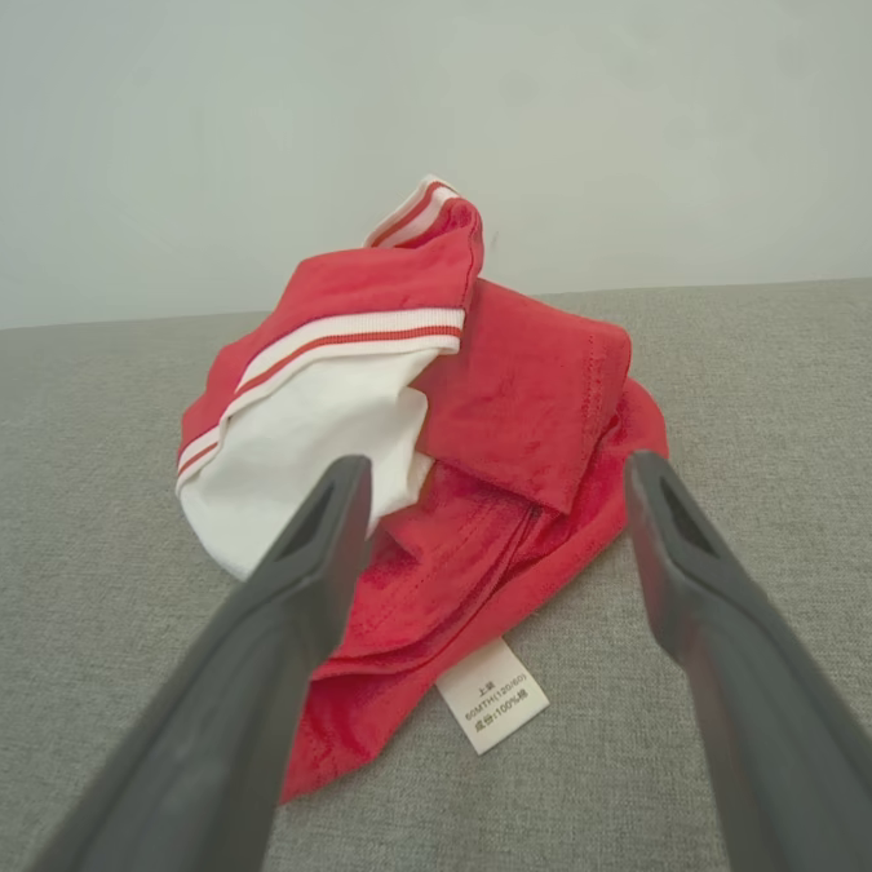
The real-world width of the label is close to 26 mm.
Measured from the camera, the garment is 219 mm away.
